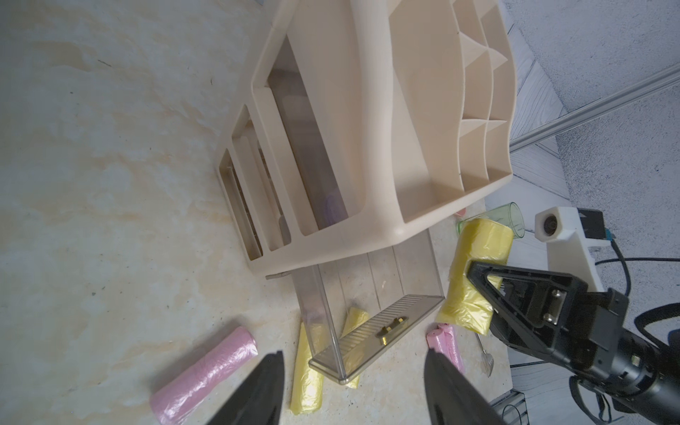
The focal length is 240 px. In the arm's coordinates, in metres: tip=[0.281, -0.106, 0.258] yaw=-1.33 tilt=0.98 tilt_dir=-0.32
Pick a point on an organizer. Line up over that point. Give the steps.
Organizer: pixel (364, 143)
Going straight down, the gripper lands at: (219, 324)
Error right in the picture ≈ 0.001 m
Error up in the picture ≈ 0.088 m
Picture right, in the arm's axes = (cos(yaw), sin(yaw)) = (cos(-1.33), sin(-1.33)) = (0.238, -0.971)
Picture up, in the arm's axes = (-sin(yaw), cos(yaw)) = (0.971, 0.238)
Move = error right × picture right + error up × picture up = 0.001 × (0.238, -0.971) + 0.088 × (0.971, 0.238) = (0.086, 0.020) m
Target = tip + move = (0.281, -0.106) + (0.086, 0.020) = (0.367, -0.086) m
Length of the move = √(0.086² + 0.020²) = 0.088 m
Already lined up (within 0.02 m)? 0.088 ≥ 0.02, so no
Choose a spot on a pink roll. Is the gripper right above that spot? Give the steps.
Pink roll: pixel (175, 400)
Going straight down, the gripper lands at: (219, 324)
Error right in the picture ≈ -0.034 m
Error up in the picture ≈ -0.060 m
Picture right, in the arm's axes = (cos(yaw), sin(yaw)) = (cos(-1.33), sin(-1.33)) = (0.238, -0.971)
Picture up, in the arm's axes = (-sin(yaw), cos(yaw)) = (0.971, 0.238)
Move = error right × picture right + error up × picture up = -0.034 × (0.238, -0.971) + (-0.060) × (0.971, 0.238) = (-0.066, 0.019) m
Target = tip + move = (0.281, -0.106) + (-0.066, 0.019) = (0.215, -0.087) m
Length of the move = √((-0.066)² + 0.019²) = 0.069 m
Lined up (within 0.02 m)? 0.069 ≥ 0.02, so no
